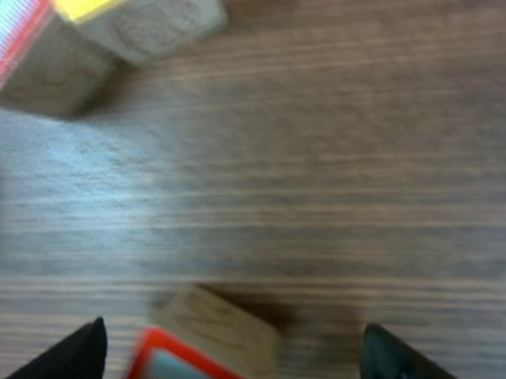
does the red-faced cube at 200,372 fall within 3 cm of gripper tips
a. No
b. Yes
b
